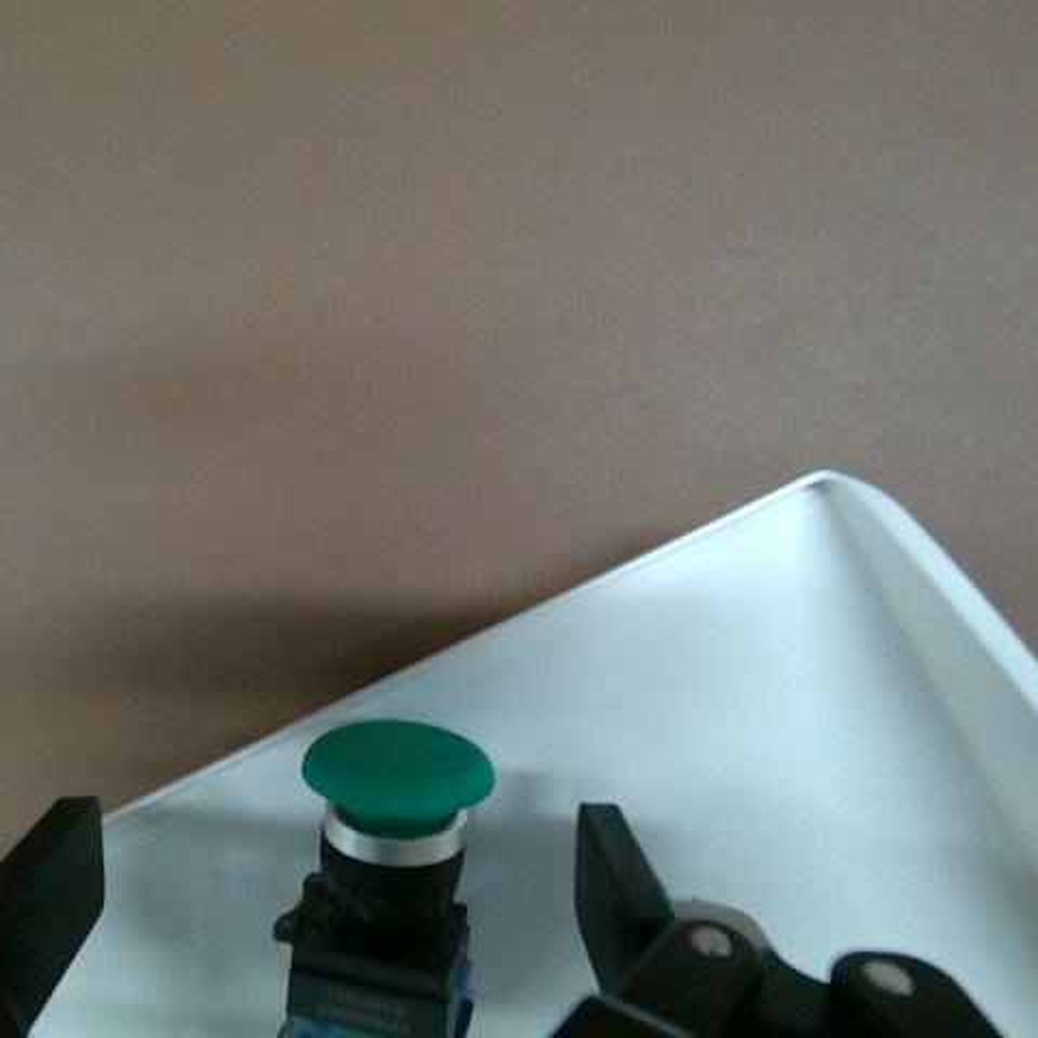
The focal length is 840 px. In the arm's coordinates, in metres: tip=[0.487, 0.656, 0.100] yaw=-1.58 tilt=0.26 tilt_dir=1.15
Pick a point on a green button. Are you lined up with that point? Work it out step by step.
Green button: pixel (401, 777)
Spot straight below the gripper: (348, 827)
Offset right in the image ≈ 0.009 m
Offset up in the image ≈ 0.008 m
Image right, in the arm's axes = (cos(yaw), sin(yaw)) = (cos(-1.58), sin(-1.58)) = (-0.009, -1.000)
Image up, in the arm's axes = (-sin(yaw), cos(yaw)) = (1.000, -0.009)
Move = offset right · image right + offset up · image up = 0.009 · (-0.009, -1.000) + 0.008 · (1.000, -0.009) = (0.008, -0.009) m
Goal = tip + move = (0.487, 0.656) + (0.008, -0.009) = (0.495, 0.647) m
Length of the move = √(0.008² + (-0.009)²) = 0.012 m
Lined up (within 0.02 m)? 0.012 < 0.02, so yes
